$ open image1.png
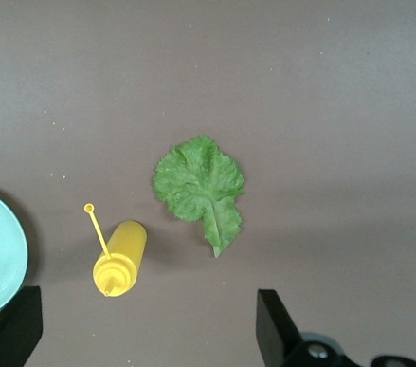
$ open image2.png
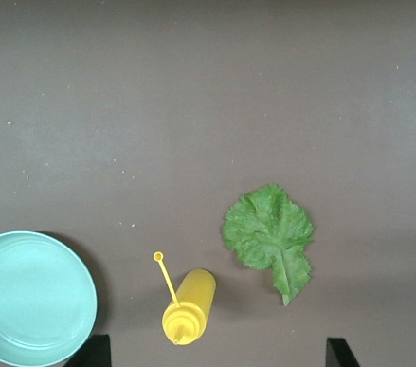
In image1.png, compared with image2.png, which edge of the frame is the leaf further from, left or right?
right
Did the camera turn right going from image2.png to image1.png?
yes
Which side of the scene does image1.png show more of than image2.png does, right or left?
right
